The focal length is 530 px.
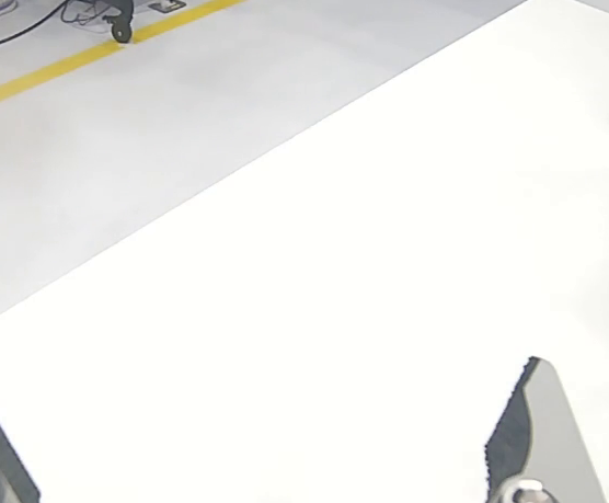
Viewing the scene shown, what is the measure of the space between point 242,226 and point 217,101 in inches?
56.87

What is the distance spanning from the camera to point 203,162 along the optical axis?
1488 mm

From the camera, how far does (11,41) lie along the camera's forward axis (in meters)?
1.983

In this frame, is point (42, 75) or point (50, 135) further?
point (42, 75)

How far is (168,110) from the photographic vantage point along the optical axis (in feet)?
5.504

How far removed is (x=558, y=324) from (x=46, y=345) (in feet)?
1.041

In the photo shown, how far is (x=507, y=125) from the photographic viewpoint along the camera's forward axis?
515 mm

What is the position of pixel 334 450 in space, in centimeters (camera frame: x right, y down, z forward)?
(1.6, 10.2, 26.2)

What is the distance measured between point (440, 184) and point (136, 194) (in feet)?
3.539

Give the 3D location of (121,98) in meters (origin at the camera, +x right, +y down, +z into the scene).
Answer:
(-0.584, -0.488, 1.710)

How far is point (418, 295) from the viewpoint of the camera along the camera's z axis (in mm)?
350

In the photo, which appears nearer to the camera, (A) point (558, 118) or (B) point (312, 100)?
(A) point (558, 118)

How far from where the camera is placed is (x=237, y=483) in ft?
0.795

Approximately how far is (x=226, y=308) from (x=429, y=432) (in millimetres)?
139

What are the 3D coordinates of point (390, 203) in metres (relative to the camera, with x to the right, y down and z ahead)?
(0.064, -0.035, 0.415)

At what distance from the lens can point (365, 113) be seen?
1.650ft

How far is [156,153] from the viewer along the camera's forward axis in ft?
4.938

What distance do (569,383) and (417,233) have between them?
5.59 inches

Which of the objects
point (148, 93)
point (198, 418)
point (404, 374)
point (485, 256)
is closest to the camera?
point (198, 418)

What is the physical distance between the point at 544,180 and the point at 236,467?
353mm

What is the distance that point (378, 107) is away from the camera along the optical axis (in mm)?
513

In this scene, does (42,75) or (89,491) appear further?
(42,75)

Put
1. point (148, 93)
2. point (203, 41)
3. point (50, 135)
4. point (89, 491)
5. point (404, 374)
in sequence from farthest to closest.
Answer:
point (203, 41)
point (148, 93)
point (50, 135)
point (404, 374)
point (89, 491)
